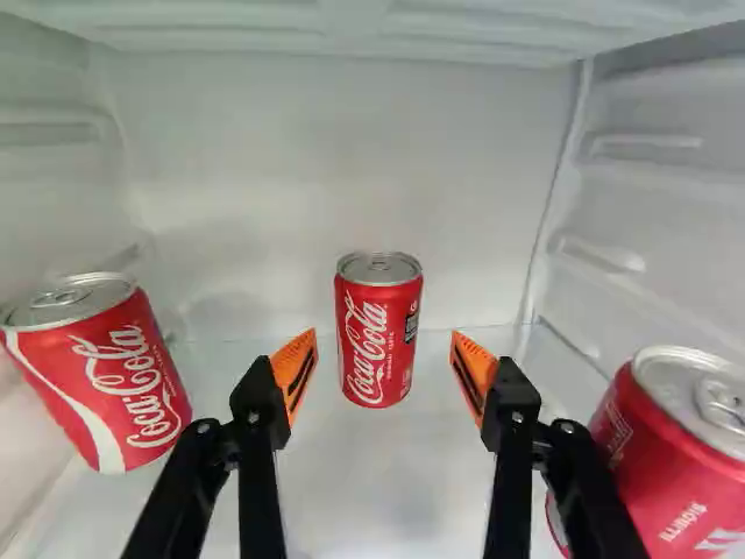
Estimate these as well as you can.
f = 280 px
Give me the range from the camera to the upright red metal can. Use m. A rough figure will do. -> 0.17
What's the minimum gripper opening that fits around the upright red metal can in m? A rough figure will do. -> 0.05
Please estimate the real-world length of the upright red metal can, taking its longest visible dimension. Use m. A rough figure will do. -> 0.11
